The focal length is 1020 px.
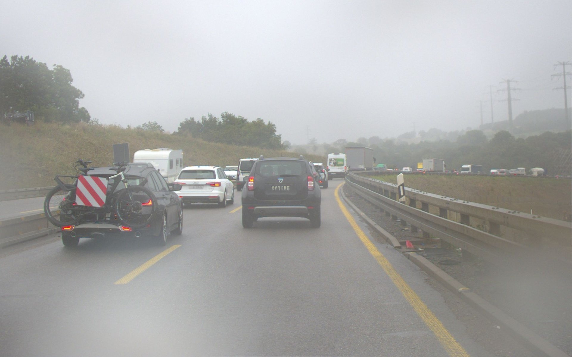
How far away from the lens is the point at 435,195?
60.4 ft

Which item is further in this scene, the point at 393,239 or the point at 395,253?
the point at 393,239

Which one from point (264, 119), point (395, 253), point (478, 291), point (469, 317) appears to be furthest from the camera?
point (264, 119)

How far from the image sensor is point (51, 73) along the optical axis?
16.3 metres

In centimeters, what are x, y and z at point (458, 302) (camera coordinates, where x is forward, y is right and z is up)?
(1117, 191, -138)

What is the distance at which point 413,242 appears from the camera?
789 inches

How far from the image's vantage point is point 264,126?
73.4ft

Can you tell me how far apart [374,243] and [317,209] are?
2.95 metres

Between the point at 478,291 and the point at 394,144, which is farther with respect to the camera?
the point at 394,144

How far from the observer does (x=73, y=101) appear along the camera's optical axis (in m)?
16.4

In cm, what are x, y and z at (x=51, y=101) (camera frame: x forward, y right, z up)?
(1634, -372, 118)

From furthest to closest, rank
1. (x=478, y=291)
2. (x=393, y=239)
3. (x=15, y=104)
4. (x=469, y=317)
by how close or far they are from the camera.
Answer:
(x=393, y=239) > (x=15, y=104) > (x=478, y=291) > (x=469, y=317)

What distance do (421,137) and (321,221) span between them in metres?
3.51

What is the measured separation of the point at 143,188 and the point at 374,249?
4302mm

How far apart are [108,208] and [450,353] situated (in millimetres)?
9228

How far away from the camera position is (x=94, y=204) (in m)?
16.5

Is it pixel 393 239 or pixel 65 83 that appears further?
pixel 393 239

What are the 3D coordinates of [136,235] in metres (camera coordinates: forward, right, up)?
(16.46, -2.38, -0.98)

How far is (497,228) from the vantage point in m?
12.2

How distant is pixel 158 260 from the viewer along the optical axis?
16410 millimetres

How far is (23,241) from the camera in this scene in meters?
16.1

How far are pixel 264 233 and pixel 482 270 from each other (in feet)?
30.9

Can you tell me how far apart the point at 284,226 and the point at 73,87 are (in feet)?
24.4
